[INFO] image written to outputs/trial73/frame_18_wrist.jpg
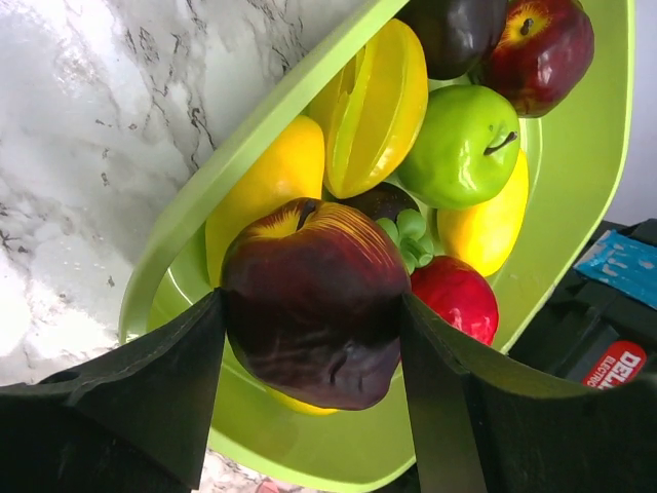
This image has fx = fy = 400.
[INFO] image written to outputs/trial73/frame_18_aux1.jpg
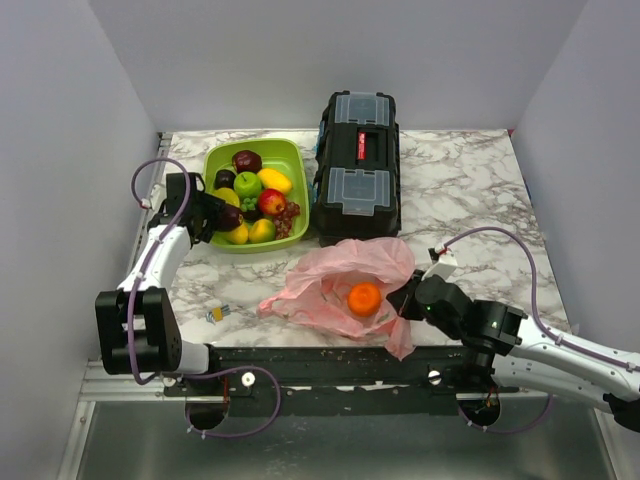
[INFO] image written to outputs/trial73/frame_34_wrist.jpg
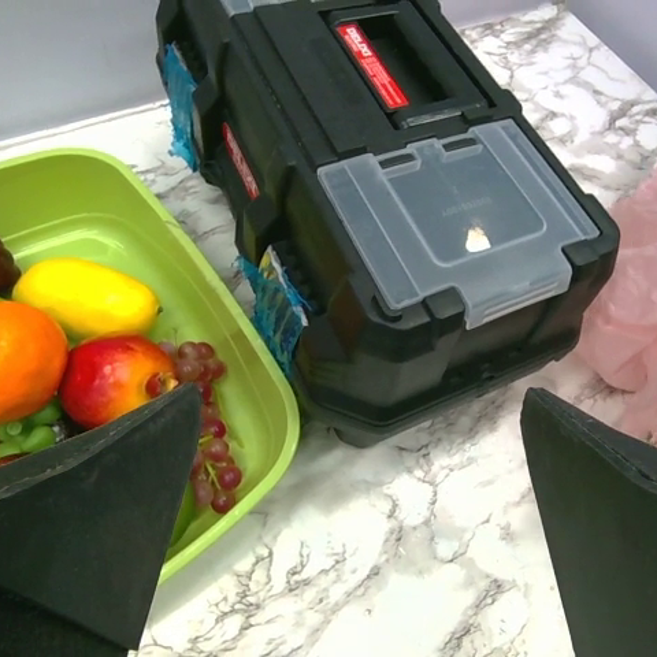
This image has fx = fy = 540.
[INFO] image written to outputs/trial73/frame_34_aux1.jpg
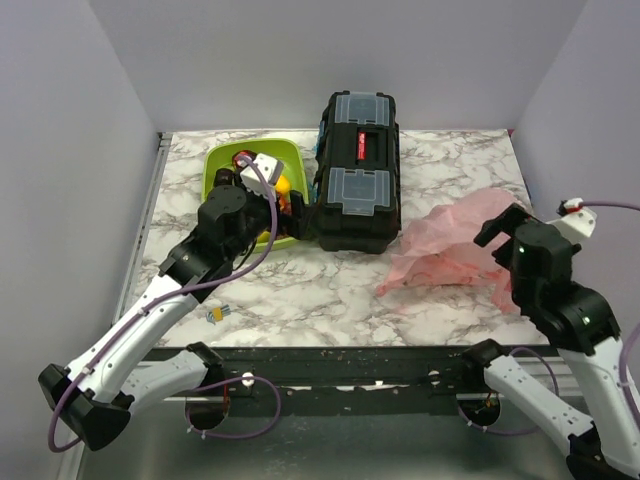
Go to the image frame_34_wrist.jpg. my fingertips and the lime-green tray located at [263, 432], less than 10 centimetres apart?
Nope.
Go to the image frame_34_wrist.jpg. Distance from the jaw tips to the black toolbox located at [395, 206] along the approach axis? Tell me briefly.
Approximately 17.0 centimetres.
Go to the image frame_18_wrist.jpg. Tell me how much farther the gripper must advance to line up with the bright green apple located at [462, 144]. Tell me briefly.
About 10.9 centimetres.
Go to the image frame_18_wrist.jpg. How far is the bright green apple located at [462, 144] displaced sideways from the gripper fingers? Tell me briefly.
8.0 centimetres to the right, more or less.
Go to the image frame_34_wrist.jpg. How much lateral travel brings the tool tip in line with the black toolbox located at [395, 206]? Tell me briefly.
Probably 1.3 centimetres to the right.
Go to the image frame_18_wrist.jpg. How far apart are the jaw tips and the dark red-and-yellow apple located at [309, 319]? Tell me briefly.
Around 2.0 centimetres to the dark red-and-yellow apple located at [309, 319].
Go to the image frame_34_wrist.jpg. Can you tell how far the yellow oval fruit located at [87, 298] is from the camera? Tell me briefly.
Roughly 41.6 centimetres.
